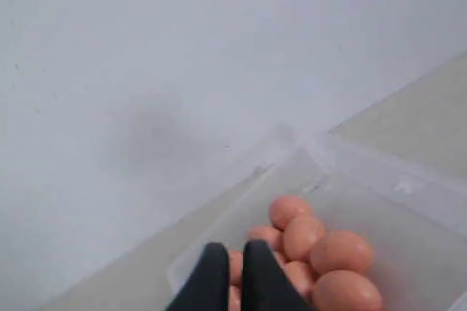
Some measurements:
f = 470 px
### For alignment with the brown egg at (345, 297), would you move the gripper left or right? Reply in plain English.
Easy: right.

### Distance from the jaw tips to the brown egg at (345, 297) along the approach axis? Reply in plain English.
The brown egg at (345, 297): 194 mm.

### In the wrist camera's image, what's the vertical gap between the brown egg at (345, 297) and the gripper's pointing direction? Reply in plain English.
Around 158 mm down, I think.

